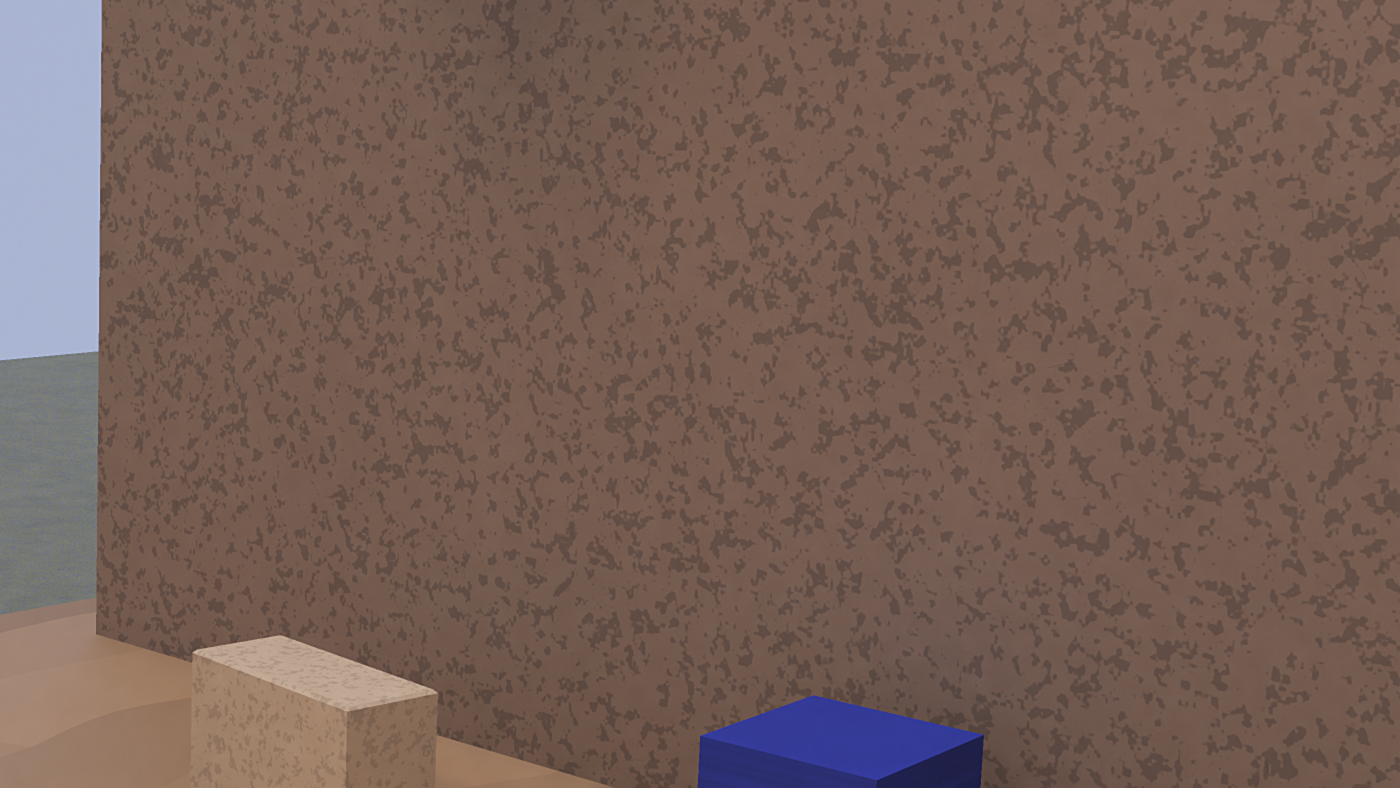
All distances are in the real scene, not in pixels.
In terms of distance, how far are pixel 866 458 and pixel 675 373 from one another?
2.25 inches

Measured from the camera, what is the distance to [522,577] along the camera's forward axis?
64.2 cm

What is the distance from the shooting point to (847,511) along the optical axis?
1.894 ft

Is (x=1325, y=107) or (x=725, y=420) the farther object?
(x=725, y=420)

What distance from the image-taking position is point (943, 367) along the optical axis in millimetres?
558

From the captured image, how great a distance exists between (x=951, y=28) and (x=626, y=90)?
0.092m

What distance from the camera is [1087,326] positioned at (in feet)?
1.753

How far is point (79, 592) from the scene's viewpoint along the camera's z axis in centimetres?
357.9

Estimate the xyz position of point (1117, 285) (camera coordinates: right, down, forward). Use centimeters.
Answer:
(8.7, -2.3, 52.9)

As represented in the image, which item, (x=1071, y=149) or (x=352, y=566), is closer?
(x=1071, y=149)

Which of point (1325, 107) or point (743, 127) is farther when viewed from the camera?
point (743, 127)

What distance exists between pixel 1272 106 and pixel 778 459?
146 millimetres

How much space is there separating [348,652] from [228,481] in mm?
63

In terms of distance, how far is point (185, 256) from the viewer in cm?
71.0

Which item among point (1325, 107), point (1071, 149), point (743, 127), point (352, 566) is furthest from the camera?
point (352, 566)

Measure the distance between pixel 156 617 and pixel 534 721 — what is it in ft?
0.479

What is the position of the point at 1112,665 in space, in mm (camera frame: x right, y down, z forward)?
(87, 57, 538)

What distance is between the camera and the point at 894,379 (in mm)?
566

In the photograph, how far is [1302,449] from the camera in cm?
50.7

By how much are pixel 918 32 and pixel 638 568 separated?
0.150 metres

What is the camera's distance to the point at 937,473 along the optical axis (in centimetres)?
56.1

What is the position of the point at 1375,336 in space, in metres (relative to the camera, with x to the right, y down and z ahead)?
(0.131, -0.011, 0.495)

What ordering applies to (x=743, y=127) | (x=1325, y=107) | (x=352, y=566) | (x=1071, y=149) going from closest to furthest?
(x=1325, y=107) → (x=1071, y=149) → (x=743, y=127) → (x=352, y=566)
